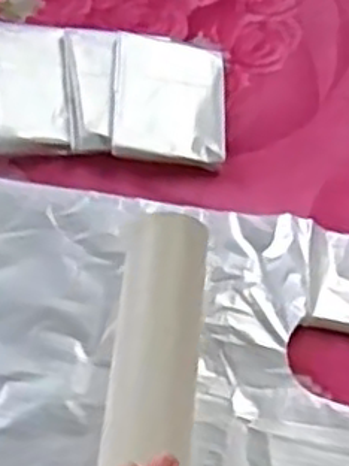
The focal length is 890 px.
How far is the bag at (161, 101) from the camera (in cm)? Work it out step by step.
Edges: (167, 39), (167, 162)
Real span ≈ 7.1 cm
Span in pixels = 162 - 39 = 123 px
Distance = focal length * real span / span in pixels = 890 * 7.1 / 123 = 51.4 cm
